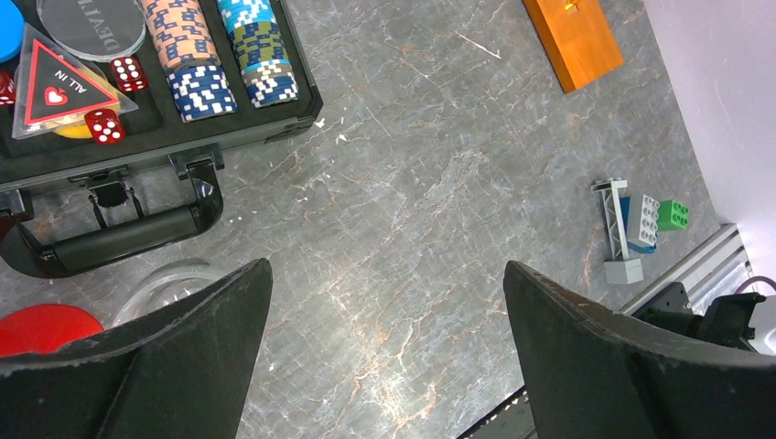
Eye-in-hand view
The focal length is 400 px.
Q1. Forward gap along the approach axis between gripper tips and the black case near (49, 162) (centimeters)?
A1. 10.7 centimetres.

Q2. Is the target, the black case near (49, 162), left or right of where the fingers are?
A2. Left.

